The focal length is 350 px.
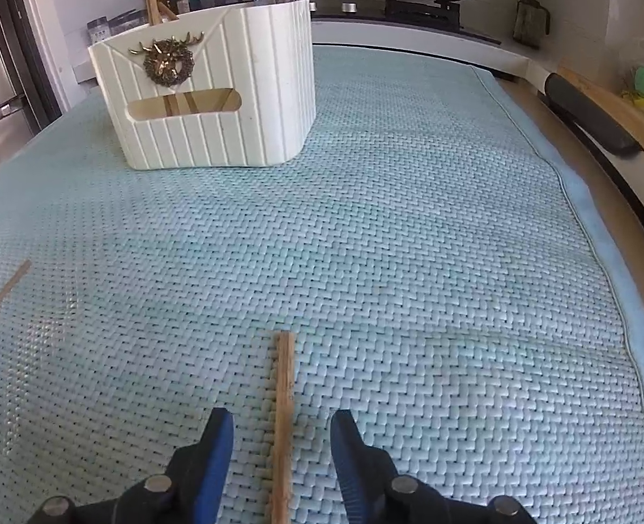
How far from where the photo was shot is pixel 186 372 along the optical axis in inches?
5.53

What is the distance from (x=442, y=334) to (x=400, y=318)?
0.071 ft

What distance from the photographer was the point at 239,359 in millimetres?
146

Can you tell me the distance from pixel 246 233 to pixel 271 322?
0.213ft

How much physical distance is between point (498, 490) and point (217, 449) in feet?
0.364

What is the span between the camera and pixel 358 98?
373 mm

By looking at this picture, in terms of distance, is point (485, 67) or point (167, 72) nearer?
point (167, 72)

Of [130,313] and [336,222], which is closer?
[130,313]

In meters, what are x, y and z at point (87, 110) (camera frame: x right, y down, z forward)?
(-0.382, -0.283, 0.458)

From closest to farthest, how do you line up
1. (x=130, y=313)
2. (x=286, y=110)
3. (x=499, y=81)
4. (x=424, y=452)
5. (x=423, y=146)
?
(x=424, y=452) < (x=130, y=313) < (x=286, y=110) < (x=423, y=146) < (x=499, y=81)

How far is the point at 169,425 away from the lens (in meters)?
0.123

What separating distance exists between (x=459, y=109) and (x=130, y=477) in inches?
17.79

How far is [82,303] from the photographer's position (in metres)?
0.167

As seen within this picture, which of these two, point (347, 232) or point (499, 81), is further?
point (499, 81)

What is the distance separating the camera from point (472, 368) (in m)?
0.143

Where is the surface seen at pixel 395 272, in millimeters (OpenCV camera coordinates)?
(39, 5, 184)

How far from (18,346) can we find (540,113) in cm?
65.3

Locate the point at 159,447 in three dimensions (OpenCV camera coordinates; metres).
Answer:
(-0.066, 0.074, 0.115)

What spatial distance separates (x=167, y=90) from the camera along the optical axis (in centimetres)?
21.2

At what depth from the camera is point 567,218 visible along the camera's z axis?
233mm

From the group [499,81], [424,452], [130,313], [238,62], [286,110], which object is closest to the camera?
[424,452]

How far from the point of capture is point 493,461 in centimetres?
11.3

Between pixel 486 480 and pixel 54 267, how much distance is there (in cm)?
28.2
